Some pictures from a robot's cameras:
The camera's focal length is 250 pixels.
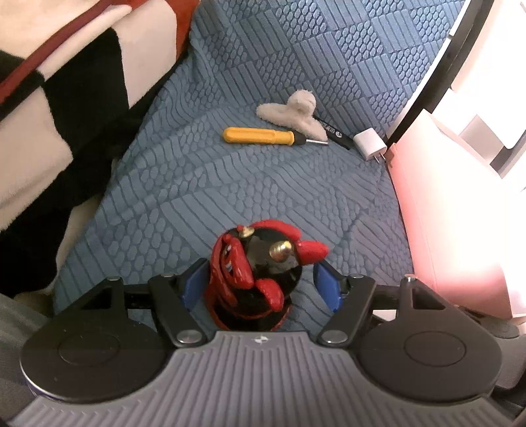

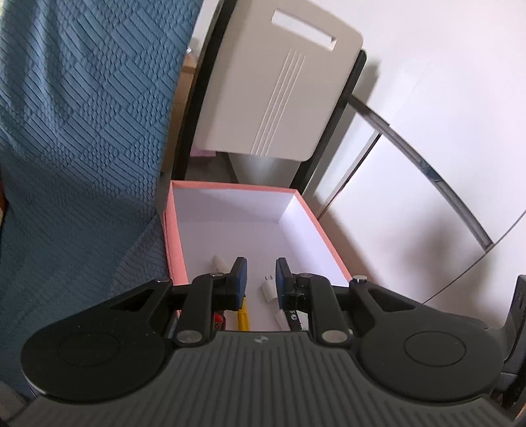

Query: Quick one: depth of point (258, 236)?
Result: Roughly 603 millimeters.
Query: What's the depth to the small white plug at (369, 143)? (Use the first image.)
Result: The camera is 362 millimeters from the small white plug at (369, 143).
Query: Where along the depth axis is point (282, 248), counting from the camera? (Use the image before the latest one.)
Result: The camera is 126 millimeters from point (282, 248).
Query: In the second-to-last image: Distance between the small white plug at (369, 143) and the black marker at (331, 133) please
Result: I get 66 millimeters.
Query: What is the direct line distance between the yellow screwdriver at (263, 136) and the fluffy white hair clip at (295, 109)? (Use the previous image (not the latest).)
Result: Straight line: 73 millimeters.
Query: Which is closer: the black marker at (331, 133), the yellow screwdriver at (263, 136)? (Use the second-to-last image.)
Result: the yellow screwdriver
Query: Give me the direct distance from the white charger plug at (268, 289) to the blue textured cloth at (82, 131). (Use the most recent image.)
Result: Best guess: 457 millimeters.
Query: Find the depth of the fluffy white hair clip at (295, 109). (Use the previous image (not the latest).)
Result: 325 millimeters, roughly.
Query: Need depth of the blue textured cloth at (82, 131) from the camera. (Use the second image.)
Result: About 323 millimeters.
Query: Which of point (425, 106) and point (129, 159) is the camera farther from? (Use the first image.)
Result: My answer is point (425, 106).
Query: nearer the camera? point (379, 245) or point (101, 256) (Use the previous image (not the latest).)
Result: Going with point (101, 256).
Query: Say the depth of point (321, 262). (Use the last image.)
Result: It's 518 millimeters away.
